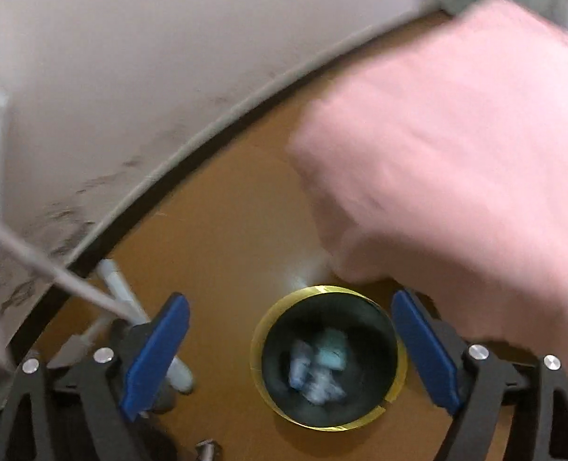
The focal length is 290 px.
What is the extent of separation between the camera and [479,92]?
1.451ft

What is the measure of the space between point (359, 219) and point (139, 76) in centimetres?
69.6

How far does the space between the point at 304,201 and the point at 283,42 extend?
2.091 feet

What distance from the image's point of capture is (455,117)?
40.8cm

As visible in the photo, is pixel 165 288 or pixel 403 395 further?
pixel 165 288

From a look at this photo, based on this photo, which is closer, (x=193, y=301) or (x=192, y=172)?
(x=193, y=301)

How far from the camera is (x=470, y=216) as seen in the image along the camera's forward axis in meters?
0.305

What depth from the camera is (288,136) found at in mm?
1036

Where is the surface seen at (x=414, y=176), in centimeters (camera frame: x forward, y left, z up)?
(35.4, -17.4, 7.2)

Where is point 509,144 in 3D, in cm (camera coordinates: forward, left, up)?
(36.9, -38.7, 14.5)

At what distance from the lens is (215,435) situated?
1.852 ft

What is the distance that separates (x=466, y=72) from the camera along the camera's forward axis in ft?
1.576

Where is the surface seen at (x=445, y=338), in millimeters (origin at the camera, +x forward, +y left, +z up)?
(80, -53, -36)

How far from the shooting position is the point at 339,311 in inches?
21.75

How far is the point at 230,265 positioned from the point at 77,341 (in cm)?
49.9

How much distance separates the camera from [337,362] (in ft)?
1.856

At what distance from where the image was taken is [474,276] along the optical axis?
30.2cm

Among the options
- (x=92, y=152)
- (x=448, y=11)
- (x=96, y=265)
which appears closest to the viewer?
(x=92, y=152)

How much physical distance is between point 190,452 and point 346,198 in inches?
27.85

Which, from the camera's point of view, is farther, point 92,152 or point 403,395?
point 92,152

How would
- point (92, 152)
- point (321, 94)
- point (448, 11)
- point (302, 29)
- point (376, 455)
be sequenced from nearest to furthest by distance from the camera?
point (376, 455) → point (92, 152) → point (302, 29) → point (321, 94) → point (448, 11)

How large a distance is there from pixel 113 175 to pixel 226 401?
716mm

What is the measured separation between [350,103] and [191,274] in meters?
0.620
